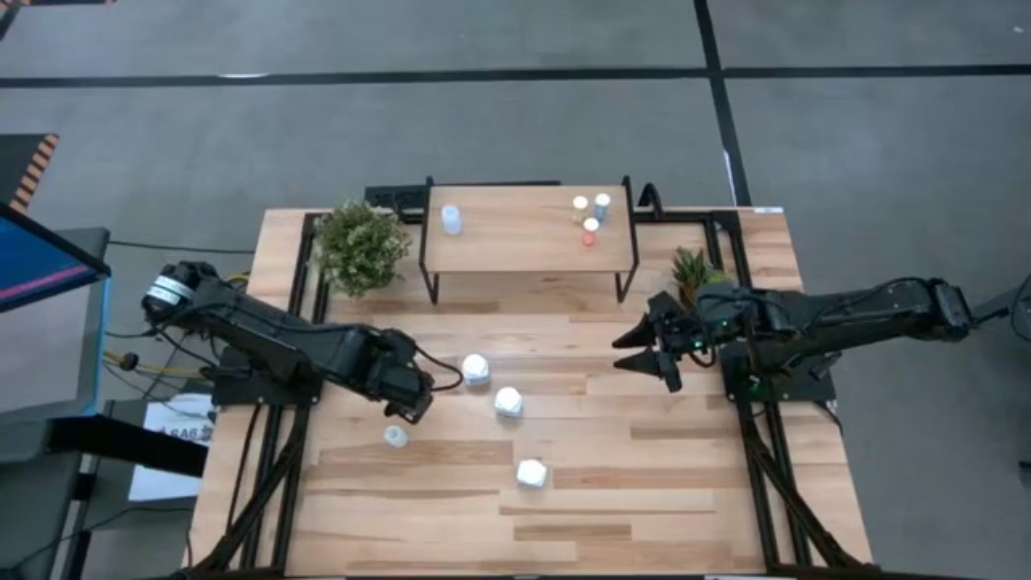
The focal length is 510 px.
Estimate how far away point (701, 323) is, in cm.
78.9
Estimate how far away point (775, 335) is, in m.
0.741
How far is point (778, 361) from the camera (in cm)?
87.7
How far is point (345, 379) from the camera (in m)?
0.672
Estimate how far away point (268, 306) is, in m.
0.662
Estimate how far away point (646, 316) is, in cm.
86.5
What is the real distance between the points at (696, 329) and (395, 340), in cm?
47.5
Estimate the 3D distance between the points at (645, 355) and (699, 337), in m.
0.087
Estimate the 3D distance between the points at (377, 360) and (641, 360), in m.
0.399
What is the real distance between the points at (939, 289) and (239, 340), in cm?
106.2
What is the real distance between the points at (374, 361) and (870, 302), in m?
0.706
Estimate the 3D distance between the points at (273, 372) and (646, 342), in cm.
64.1
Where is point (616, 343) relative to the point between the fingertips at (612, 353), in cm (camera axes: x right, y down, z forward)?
0.9, -1.4, 1.9
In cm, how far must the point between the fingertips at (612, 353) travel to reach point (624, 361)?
4.1
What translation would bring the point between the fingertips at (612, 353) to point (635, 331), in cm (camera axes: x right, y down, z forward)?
3.9, -3.7, 0.4
